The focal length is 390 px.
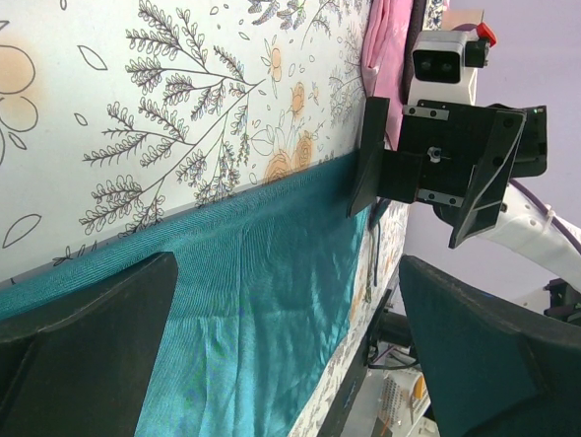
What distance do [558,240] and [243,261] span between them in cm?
42.0

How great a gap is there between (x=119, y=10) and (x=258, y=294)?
0.540 feet

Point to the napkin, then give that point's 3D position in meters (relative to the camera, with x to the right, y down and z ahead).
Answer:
[257, 302], at (-0.020, 0.051, 0.235)

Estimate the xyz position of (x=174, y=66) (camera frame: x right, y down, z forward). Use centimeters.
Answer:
(-4.2, -5.5, 13.8)

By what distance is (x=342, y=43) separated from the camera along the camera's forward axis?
0.29 metres

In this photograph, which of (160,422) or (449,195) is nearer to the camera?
(160,422)

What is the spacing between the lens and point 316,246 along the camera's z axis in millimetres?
318

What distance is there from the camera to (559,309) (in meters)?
0.52

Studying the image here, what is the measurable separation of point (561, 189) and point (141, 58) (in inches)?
36.53

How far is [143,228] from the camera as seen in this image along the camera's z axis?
0.455 ft

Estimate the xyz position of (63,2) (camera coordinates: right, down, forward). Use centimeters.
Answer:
(-5.9, -5.6, 9.8)

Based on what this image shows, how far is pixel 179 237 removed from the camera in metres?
0.15

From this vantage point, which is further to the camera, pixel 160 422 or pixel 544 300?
pixel 544 300

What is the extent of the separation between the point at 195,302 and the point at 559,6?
89.9cm

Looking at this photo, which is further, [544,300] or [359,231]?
[544,300]

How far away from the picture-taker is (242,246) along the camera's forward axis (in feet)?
0.67

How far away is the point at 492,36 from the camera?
0.33 meters

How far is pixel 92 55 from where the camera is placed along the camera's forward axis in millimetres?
108
